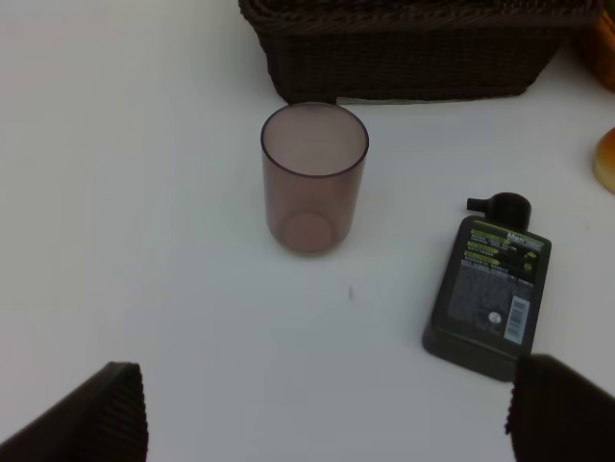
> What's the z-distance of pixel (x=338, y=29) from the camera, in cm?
43.9cm
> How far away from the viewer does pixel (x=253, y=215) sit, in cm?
45.7cm
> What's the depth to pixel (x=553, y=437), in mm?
104mm
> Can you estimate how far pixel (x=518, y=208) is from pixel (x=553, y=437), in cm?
35.5cm
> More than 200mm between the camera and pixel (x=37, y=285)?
Yes
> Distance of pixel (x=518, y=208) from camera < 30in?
Yes
